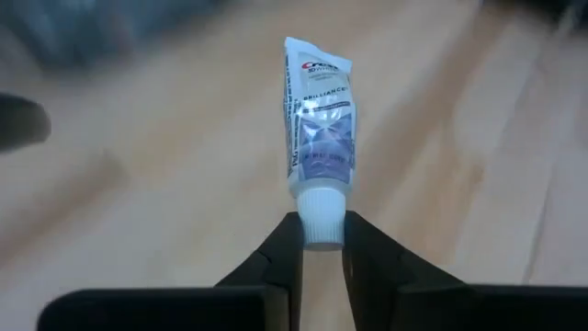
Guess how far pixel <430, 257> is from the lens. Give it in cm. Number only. 17.2
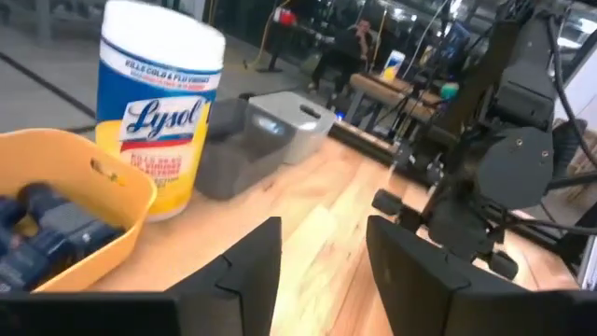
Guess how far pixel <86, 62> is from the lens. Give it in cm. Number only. 275.1
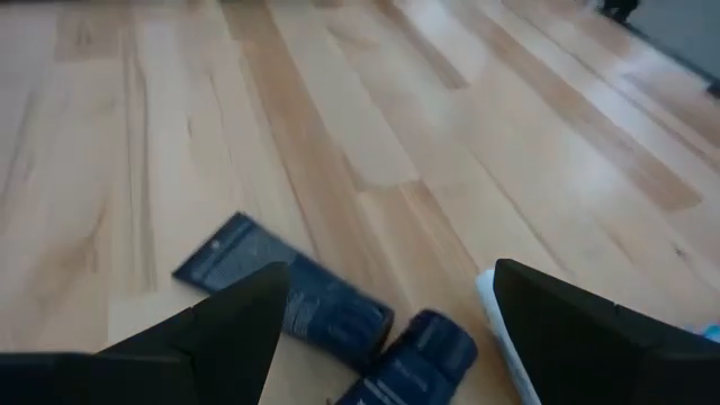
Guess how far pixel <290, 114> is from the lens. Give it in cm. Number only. 25.7
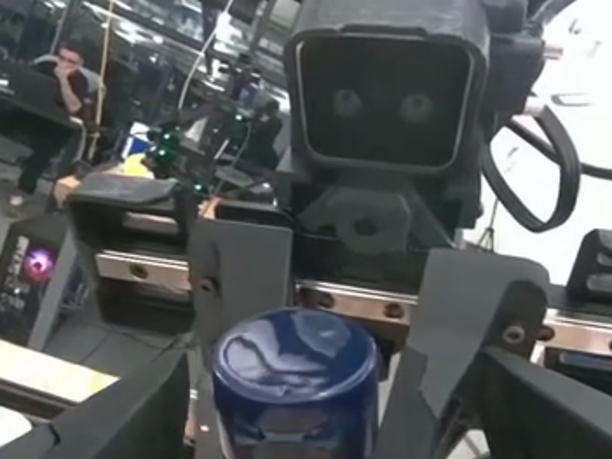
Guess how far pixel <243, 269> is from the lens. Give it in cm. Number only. 14.9
